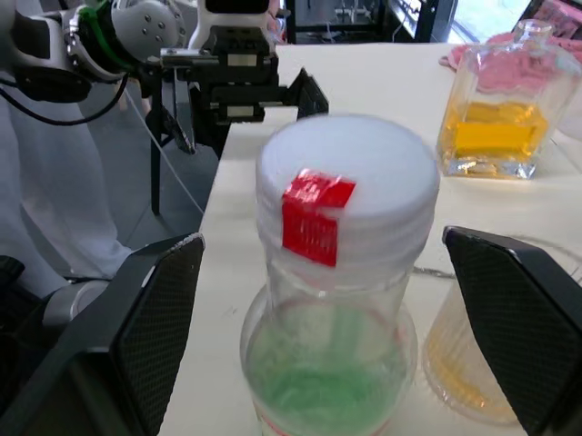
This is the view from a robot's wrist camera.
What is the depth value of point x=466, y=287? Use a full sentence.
Seen from the camera, point x=466, y=287 lies at a depth of 9.0 cm.
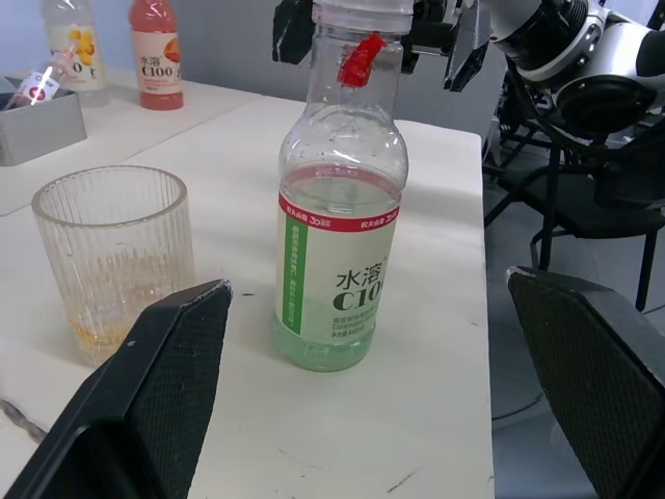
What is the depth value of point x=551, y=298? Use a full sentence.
Seen from the camera, point x=551, y=298 lies at a depth of 8.2 cm.
